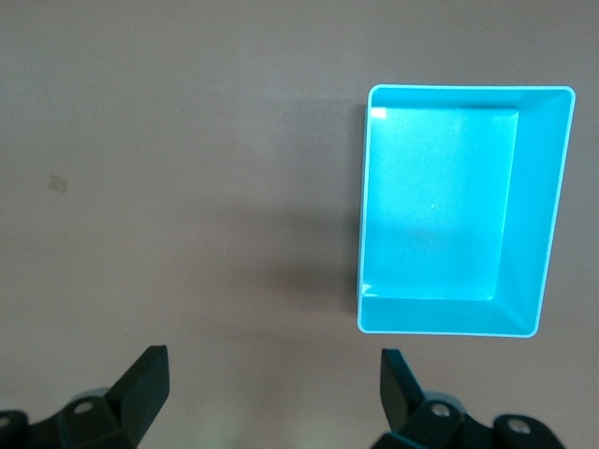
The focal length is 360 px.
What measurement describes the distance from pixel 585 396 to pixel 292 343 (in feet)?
1.619

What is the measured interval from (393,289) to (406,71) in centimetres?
32.8

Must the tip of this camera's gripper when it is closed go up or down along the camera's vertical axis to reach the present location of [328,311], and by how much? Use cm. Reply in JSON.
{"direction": "down", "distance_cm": 7.8}

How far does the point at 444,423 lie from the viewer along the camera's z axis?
0.099 m

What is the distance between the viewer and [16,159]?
1.851 feet

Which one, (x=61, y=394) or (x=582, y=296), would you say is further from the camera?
(x=61, y=394)

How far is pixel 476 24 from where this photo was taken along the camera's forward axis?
1.639 feet

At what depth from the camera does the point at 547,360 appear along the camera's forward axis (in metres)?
0.588

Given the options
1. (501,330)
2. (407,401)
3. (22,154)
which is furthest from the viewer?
(22,154)

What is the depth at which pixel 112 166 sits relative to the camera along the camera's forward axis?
560 mm

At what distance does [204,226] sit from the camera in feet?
1.875

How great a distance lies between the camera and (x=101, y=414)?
0.104m

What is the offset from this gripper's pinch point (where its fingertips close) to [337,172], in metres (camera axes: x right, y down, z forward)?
(0.064, -0.140, 0.382)

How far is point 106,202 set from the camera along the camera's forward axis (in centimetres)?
57.1

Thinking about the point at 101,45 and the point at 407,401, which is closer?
the point at 407,401

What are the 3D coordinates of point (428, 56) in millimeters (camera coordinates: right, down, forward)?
(179, -240, 510)

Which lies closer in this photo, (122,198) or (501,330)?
(501,330)

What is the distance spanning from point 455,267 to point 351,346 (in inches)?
8.30

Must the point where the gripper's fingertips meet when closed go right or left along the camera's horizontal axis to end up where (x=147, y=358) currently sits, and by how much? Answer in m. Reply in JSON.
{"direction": "left", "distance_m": 0.047}

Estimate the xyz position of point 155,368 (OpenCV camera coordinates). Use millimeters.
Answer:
(-56, 54, 137)

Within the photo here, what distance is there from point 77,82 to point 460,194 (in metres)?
0.600

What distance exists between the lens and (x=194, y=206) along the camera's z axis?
0.566m

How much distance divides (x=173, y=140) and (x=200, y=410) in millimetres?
463

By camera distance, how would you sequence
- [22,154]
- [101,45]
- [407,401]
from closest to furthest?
[407,401], [101,45], [22,154]

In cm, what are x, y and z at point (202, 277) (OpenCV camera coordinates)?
(-16.1, 8.3, 58.8)

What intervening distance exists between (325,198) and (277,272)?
5.53 inches

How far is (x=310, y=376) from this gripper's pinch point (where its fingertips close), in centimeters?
49.0
